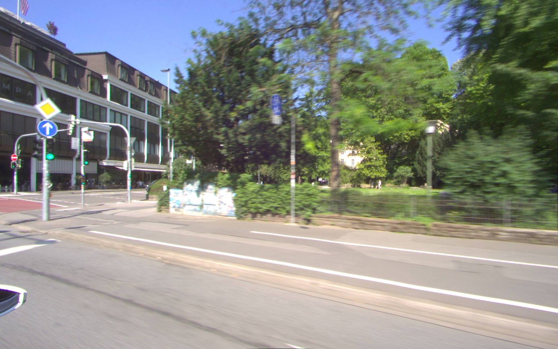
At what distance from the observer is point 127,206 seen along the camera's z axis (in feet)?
52.6

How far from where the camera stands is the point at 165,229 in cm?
849

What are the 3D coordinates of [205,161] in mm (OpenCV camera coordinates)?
(-3236, -756, 12582)

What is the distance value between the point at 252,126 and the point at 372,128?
13.1 ft

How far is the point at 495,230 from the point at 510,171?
1.39 metres

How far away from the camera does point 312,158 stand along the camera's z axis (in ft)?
39.2

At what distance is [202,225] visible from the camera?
893 cm

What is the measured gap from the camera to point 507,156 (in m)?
6.94

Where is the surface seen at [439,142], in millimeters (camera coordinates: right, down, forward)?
(32185, -7290, 57214)

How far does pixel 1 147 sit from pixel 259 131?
29862 millimetres

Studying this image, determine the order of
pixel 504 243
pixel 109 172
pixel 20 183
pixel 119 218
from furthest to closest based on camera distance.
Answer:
1. pixel 109 172
2. pixel 20 183
3. pixel 119 218
4. pixel 504 243

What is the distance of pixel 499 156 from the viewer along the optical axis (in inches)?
272

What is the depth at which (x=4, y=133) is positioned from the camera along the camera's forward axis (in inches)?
1034

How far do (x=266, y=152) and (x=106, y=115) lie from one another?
36.4 meters

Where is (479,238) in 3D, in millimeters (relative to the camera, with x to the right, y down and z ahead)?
(4861, 1378, 6930)

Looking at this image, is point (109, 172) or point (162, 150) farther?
point (162, 150)

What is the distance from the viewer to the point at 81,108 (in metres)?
34.2

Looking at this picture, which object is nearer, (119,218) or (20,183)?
(119,218)

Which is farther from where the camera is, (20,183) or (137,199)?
(20,183)

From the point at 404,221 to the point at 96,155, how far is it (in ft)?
130

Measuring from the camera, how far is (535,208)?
6767 mm

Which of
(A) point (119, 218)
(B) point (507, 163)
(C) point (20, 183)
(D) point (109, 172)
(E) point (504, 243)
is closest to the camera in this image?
(E) point (504, 243)

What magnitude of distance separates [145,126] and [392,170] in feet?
183
